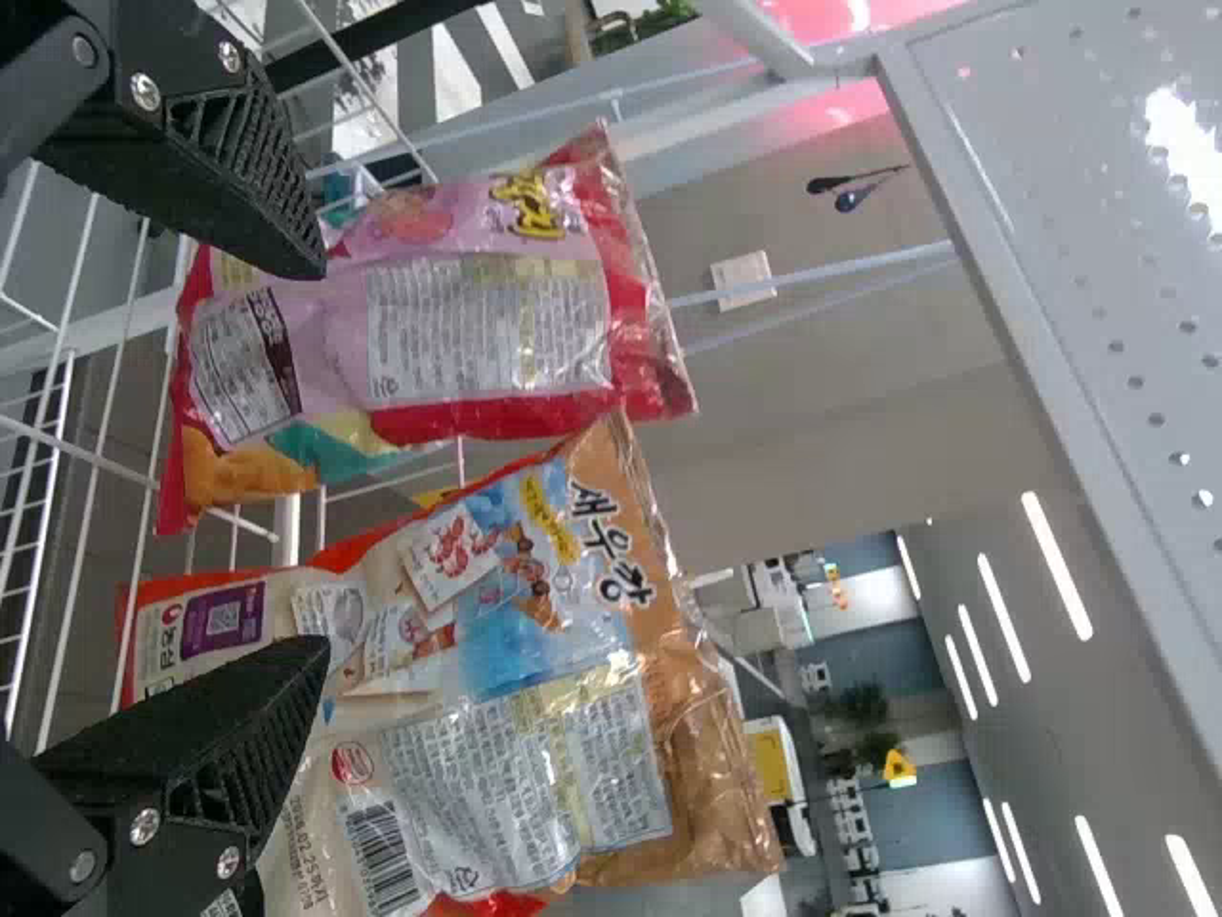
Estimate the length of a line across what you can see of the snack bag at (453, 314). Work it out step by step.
True span: about 20.7 cm
Edges: (173, 379), (653, 268)
Apparent span = sqrt((653 - 173)^2 + (379 - 268)^2) = 493 px
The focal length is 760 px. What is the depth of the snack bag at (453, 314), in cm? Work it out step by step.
Depth = focal length * true span / apparent span = 760 * 20.7 / 493 = 31.9 cm
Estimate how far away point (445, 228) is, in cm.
30.8
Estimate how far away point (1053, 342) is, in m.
0.290
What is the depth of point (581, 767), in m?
0.239
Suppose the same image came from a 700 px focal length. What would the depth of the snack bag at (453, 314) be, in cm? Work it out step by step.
Depth = focal length * true span / apparent span = 700 * 20.7 / 493 = 29.4 cm
